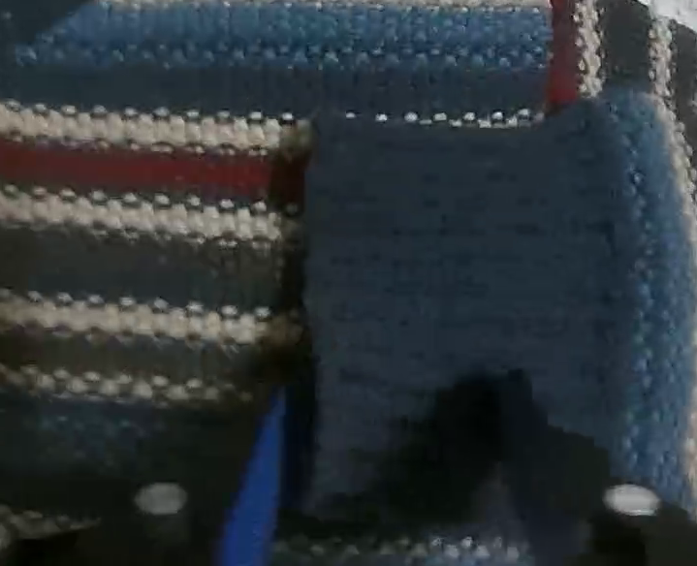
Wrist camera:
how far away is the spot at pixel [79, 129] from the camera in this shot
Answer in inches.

Its depth is about 4.9 in.

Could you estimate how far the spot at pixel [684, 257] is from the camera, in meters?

Depth: 0.126 m.

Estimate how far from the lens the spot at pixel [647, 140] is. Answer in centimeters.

13.1 cm or so.

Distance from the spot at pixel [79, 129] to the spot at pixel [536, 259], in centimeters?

Straight line: 10.7 cm.

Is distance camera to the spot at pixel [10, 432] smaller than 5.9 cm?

no

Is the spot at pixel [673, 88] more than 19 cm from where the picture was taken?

no

